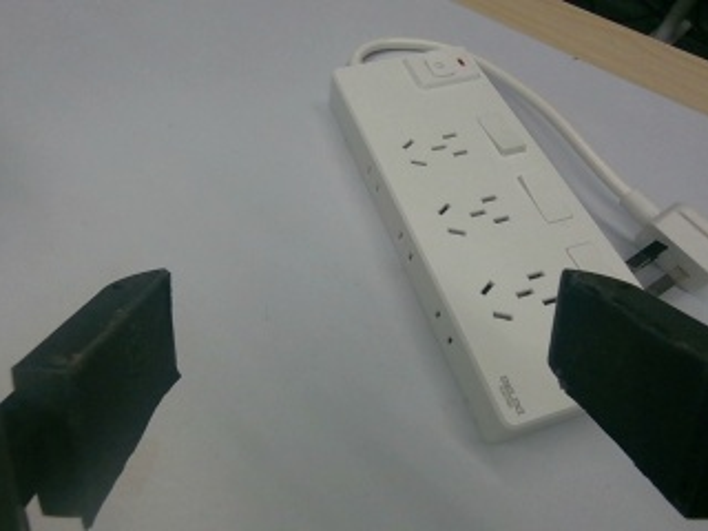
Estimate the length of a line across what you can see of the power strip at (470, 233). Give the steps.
Real size ≈ 8.9 cm
Opposite edges: (404, 264), (569, 189)
Size in the image = √((569 - 404)² + (264 - 189)²) = 181 px
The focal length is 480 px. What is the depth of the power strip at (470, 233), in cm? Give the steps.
Distance = focal length × real size / size in the image = 480 × 8.9 / 181 = 23.6 cm
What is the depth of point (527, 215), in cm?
22.5
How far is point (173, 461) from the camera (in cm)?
19.1
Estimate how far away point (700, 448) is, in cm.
6.6
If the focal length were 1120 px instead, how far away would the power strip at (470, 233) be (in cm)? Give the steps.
Distance = focal length × real size / size in the image = 1120 × 8.9 / 181 = 55.1 cm
